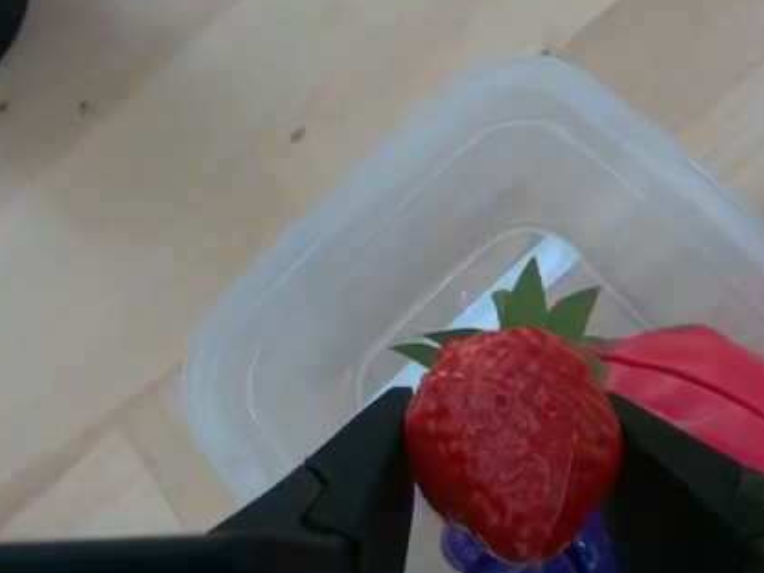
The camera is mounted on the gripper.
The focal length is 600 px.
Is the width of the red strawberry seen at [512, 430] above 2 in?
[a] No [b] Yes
a
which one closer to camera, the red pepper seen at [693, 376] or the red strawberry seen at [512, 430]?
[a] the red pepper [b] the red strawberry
b
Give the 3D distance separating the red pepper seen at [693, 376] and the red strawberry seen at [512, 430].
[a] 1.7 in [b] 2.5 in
b
